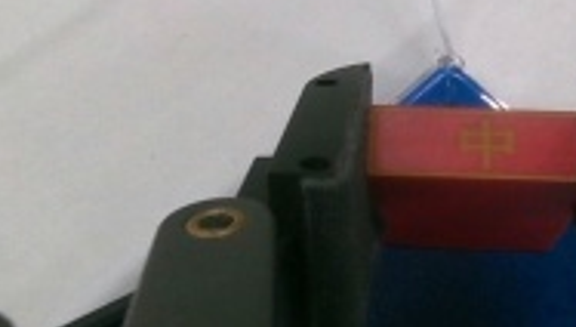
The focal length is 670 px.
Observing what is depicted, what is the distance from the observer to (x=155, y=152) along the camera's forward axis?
0.198m

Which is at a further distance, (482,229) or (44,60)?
(44,60)

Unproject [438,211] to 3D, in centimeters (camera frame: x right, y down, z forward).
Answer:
(2.5, 0.8, 10.8)

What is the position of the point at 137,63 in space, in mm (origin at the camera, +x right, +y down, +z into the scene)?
(-43, -29, 213)

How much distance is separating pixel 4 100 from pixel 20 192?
3.1 centimetres

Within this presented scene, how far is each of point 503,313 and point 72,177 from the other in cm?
12.2

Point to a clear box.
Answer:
(241, 1)

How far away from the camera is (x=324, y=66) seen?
7.99 inches

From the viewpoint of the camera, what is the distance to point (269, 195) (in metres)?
0.086

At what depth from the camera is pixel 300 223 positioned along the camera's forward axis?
0.084 metres

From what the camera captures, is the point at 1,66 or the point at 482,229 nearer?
the point at 482,229

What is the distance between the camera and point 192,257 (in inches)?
2.93

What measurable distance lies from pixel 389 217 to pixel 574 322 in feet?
0.209

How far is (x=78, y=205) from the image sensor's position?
0.194 m

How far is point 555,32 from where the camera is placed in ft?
0.644

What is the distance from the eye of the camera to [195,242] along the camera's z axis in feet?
0.252

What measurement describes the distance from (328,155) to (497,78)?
0.122 m

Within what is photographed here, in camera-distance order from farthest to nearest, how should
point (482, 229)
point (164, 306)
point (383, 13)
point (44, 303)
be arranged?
point (383, 13)
point (44, 303)
point (482, 229)
point (164, 306)
